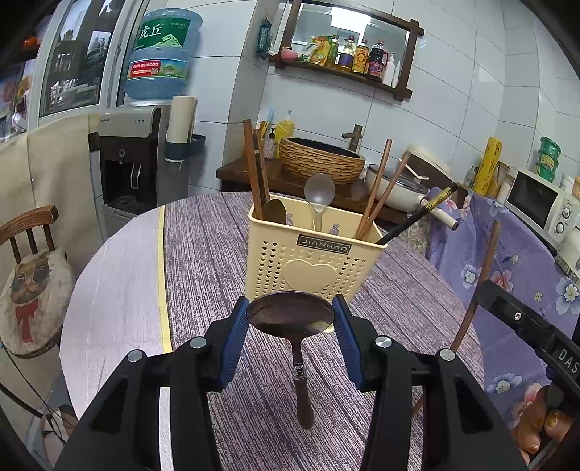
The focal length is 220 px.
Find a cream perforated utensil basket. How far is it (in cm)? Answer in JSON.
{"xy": [294, 257], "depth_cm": 21.9}
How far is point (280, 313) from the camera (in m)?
0.104
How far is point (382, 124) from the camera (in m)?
1.013
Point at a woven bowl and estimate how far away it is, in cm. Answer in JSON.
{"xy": [307, 157], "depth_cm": 78.4}
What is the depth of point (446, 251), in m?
0.721
